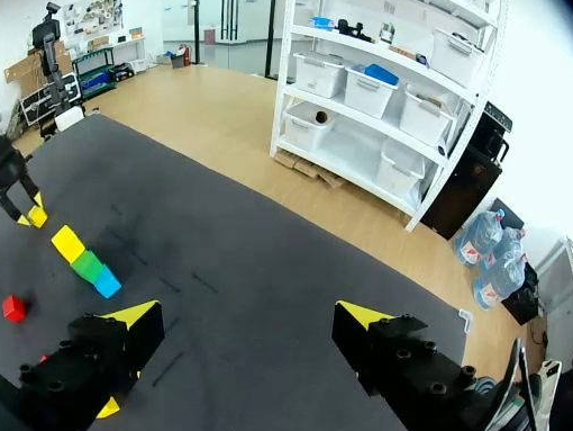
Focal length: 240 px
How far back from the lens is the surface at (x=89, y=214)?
12.6 inches
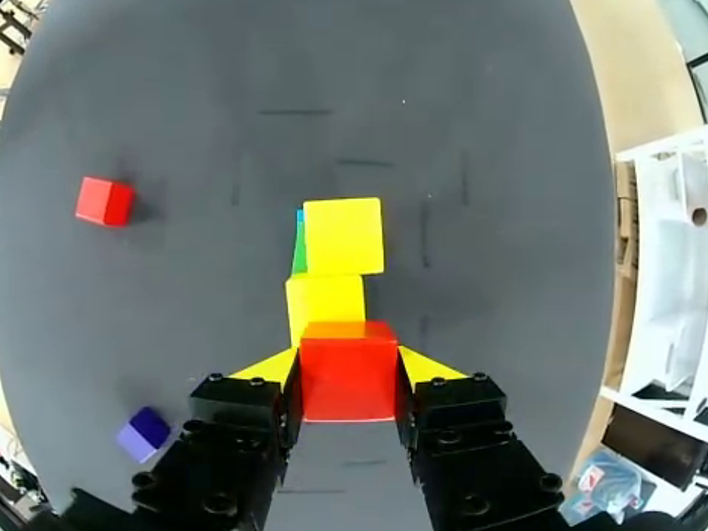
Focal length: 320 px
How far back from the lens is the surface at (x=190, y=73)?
7.5 inches
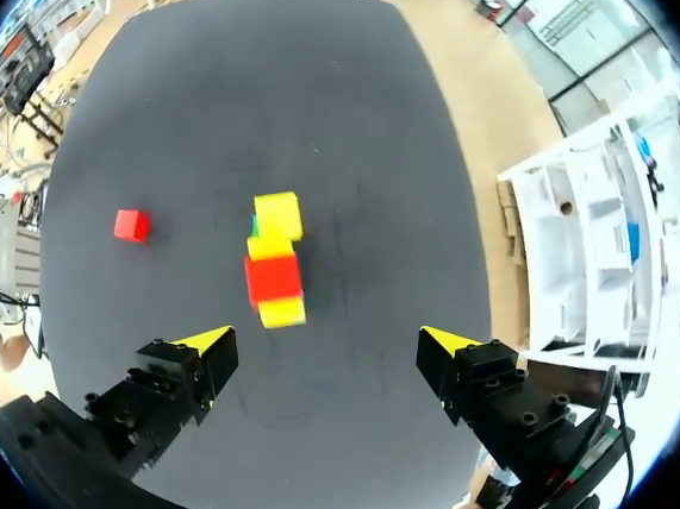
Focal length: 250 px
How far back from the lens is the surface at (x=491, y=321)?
12.0 inches
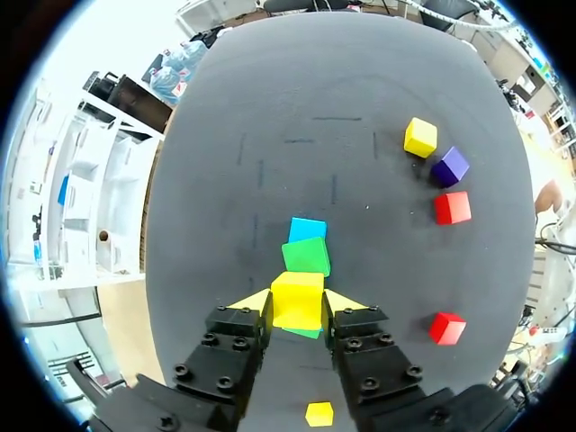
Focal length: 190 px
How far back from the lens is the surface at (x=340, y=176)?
7.7 inches
